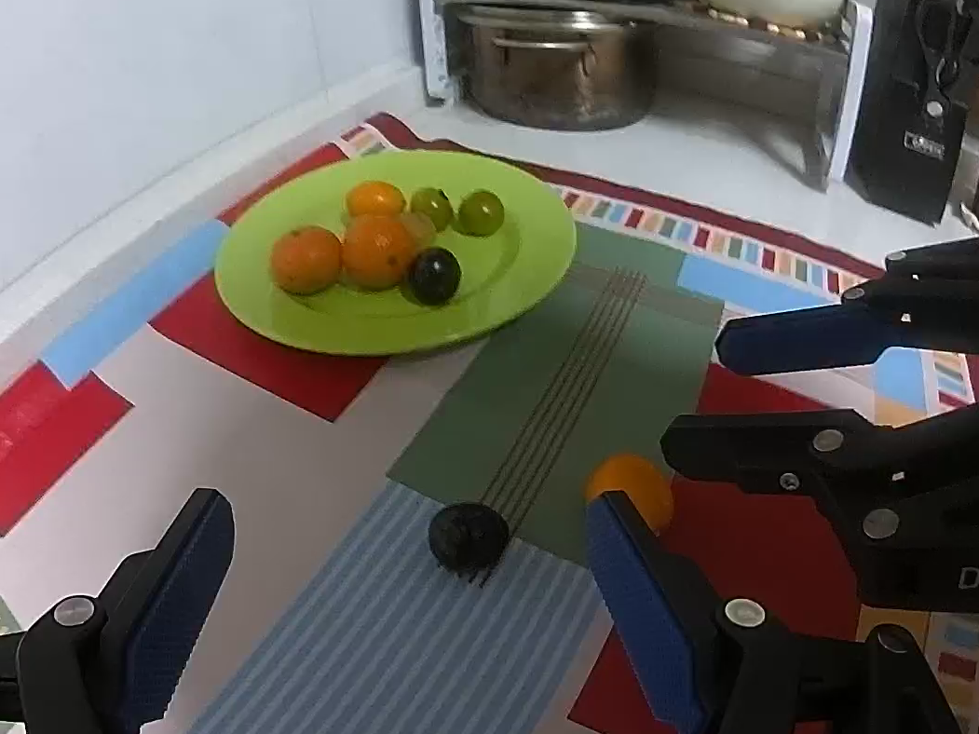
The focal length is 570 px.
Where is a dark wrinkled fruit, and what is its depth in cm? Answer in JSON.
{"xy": [433, 277], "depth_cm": 29.6}
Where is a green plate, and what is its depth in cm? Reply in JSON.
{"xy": [510, 268], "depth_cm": 32.0}
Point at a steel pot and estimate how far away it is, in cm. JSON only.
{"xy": [578, 71], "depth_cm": 43.6}
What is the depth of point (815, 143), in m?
0.461
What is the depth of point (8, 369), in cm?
27.8
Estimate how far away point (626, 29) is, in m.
0.408
